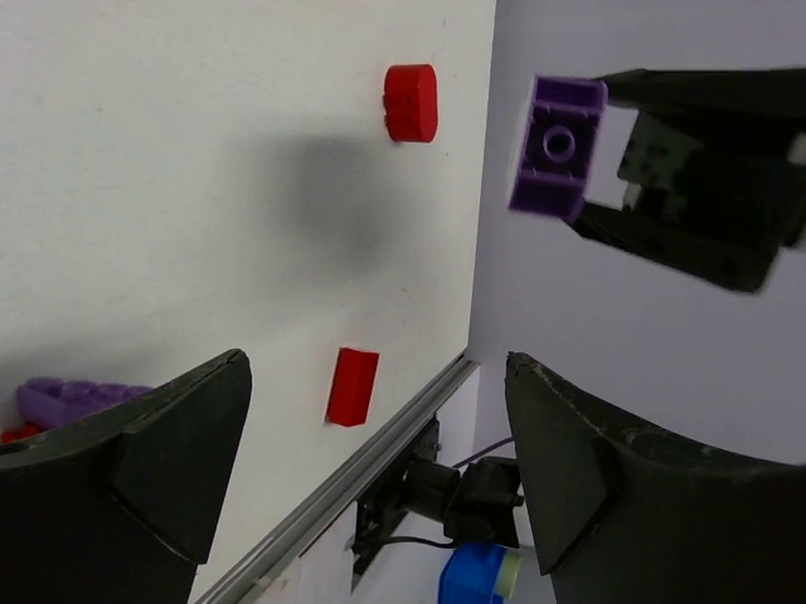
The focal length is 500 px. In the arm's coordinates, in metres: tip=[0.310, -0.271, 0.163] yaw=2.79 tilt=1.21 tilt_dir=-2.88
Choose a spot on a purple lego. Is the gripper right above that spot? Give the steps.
Purple lego: pixel (563, 113)
Spot straight below the gripper: (69, 300)
Gap right in the image ≈ 0.114 m
Gap up in the image ≈ 0.075 m
Image right, in the arm's axes = (cos(yaw), sin(yaw)) = (cos(2.79), sin(2.79)) = (-0.939, 0.344)
Image up, in the arm's axes = (-sin(yaw), cos(yaw)) = (-0.344, -0.939)
Move = gap right × image right + gap up × image up = 0.114 × (-0.939, 0.344) + 0.075 × (-0.344, -0.939) = (-0.133, -0.031) m
Target = tip + move = (0.310, -0.271) + (-0.133, -0.031) = (0.177, -0.302) m
Distance to move = √((-0.133)² + (-0.031)²) = 0.137 m
Lined up (within 0.02 m)? 0.137 ≥ 0.02, so no
